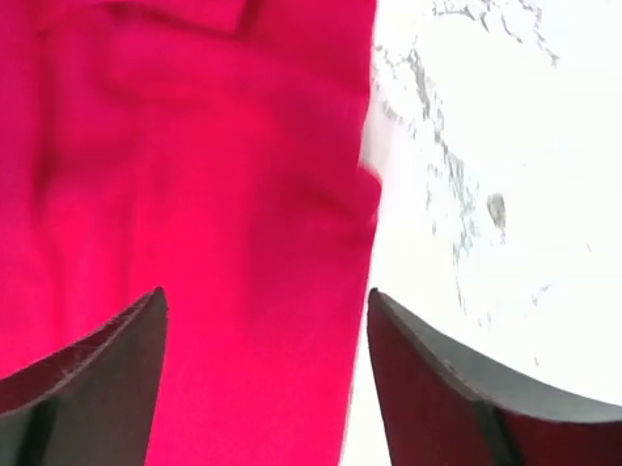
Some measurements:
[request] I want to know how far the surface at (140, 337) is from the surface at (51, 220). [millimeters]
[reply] 120
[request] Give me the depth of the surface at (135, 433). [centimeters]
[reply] 11.1
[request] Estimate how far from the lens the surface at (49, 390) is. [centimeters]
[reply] 7.7
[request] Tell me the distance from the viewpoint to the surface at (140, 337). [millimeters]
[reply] 116
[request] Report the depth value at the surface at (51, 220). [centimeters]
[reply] 20.8
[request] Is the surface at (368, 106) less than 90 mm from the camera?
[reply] No.
